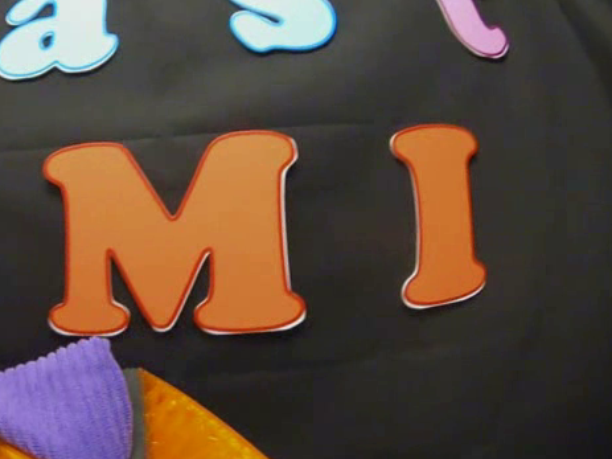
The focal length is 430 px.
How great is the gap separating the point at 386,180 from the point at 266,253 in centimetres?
21.9

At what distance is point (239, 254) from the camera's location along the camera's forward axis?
0.582 metres

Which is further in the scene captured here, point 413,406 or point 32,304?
point 413,406

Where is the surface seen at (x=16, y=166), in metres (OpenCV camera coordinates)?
(-0.438, -0.110, 0.534)

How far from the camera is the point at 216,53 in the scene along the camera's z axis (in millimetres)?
616

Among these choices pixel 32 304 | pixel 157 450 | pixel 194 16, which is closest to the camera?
pixel 157 450

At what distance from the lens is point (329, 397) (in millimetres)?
605

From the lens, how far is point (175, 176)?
0.576m

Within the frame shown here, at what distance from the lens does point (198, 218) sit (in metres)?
0.575

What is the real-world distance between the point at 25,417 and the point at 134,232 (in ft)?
1.676

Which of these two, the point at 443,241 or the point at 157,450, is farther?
the point at 443,241

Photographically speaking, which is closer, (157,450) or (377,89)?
(157,450)

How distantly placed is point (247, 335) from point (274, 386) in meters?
0.101

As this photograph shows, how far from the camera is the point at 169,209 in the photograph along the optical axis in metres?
0.570

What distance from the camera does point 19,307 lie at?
1.717 ft

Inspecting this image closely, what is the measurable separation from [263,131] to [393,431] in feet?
1.868

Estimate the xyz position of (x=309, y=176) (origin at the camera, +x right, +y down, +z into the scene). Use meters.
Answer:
(0.007, -0.084, 0.615)

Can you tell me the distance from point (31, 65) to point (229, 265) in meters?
0.514

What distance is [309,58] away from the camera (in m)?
0.639

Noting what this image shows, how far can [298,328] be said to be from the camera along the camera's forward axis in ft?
1.960

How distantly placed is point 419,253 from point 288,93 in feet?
1.095

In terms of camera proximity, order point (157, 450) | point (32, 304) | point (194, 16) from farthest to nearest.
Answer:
point (194, 16) > point (32, 304) > point (157, 450)

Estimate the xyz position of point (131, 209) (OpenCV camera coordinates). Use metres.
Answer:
(-0.243, -0.031, 0.558)
